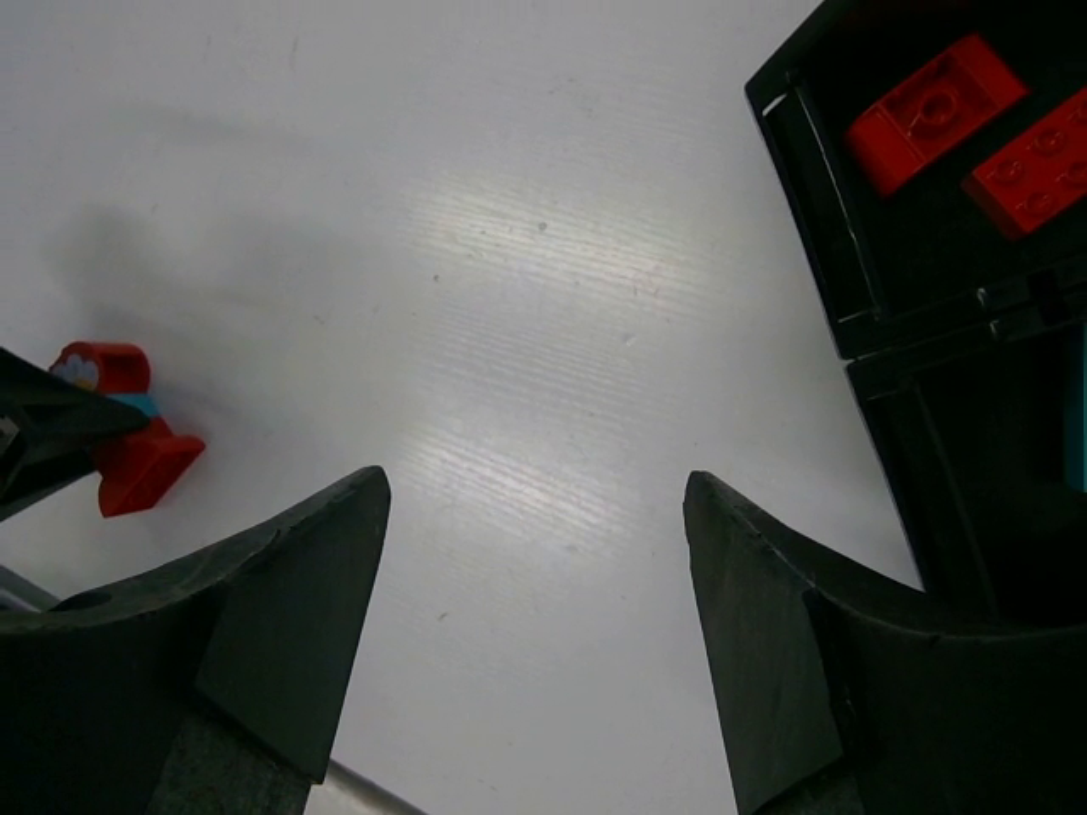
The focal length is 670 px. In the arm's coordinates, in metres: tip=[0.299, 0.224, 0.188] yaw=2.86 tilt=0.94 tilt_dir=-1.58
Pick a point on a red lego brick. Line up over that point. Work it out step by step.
Red lego brick: pixel (963, 89)
Where the gripper would land: (675, 448)
Error right in the image: about 0.115 m
Error up in the image: about 0.140 m
Image right, in the arm's axes = (cos(yaw), sin(yaw)) = (cos(2.86), sin(2.86)) = (-0.961, 0.278)
Image up, in the arm's axes = (-sin(yaw), cos(yaw)) = (-0.278, -0.961)
Move = error right * image right + error up * image up = 0.115 * (-0.961, 0.278) + 0.140 * (-0.278, -0.961) = (-0.149, -0.103) m
Goal = tip + move = (0.299, 0.224) + (-0.149, -0.103) = (0.150, 0.121) m
Length of the move = sqrt((-0.149)^2 + (-0.103)^2) = 0.181 m
Already lined up (within 0.02 m)? 0.181 >= 0.02, so no
